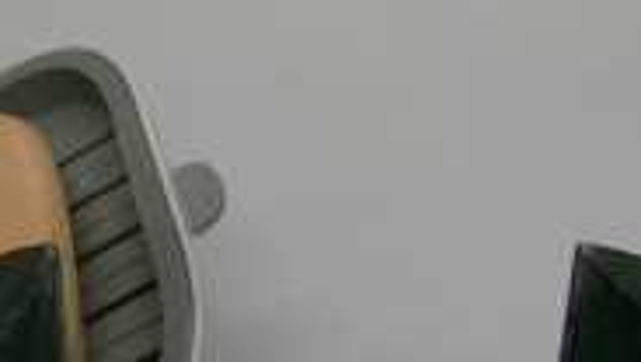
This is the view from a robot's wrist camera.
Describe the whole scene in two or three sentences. A grey slatted dish with a rounded tab on its side sits at the left edge, partly out of frame, holding a smooth tan object that looks like a bar of soap. The rest of the view is a plain, pale grey surface. Dark gripper fingers show at the lower left and lower right corners.
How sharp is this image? The image is rather soft and low in detail, with slightly blurry edges.
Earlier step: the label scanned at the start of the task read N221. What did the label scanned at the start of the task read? N221
I'd like the distance from the camera to the grey oval soap dish near x=141, y=356. Round it. Spell it out. Fifteen centimetres.
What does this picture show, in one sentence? It shows a grey slatted dish holding a tan, soap-like object on a plain pale surface, with two dark gripper fingers at the bottom corners.
